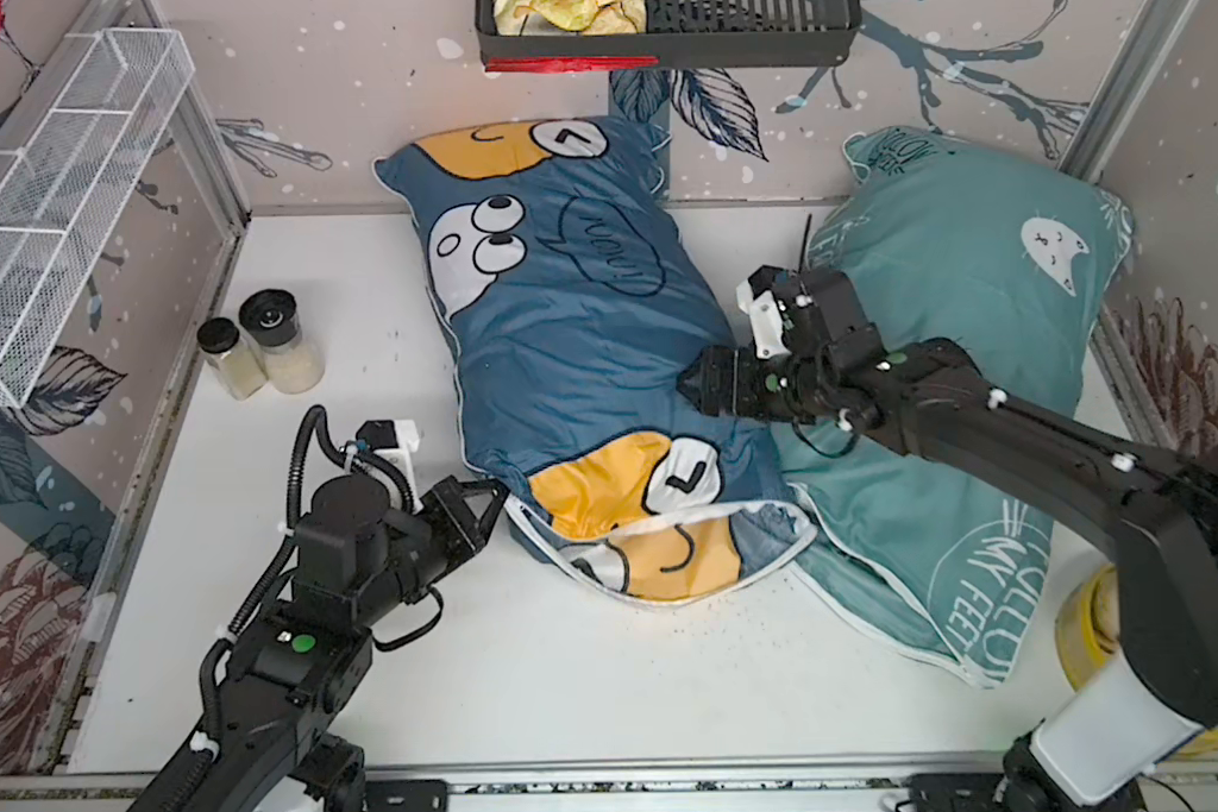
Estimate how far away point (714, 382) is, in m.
0.81
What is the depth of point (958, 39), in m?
1.09
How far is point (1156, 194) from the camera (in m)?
1.11
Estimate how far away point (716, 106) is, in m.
1.18
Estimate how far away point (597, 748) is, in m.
0.81
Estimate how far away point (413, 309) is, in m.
1.12
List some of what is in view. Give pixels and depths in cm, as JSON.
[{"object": "white wire mesh basket", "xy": [39, 206], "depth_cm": 80.6}, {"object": "large black-lid spice jar", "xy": [269, 315], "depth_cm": 97.1}, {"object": "black wire shelf basket", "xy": [677, 2], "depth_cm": 107.8}, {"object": "small black-lid spice jar", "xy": [218, 338], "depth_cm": 97.5}]
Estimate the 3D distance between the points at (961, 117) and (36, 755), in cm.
128.6
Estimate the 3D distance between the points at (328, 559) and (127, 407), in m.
0.55
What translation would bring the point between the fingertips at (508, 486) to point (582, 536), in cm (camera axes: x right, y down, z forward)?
6.9, 5.2, 1.7
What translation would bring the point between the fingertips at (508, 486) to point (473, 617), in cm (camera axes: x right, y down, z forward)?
-4.2, 14.7, 6.0
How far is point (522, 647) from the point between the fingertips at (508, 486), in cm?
17.3
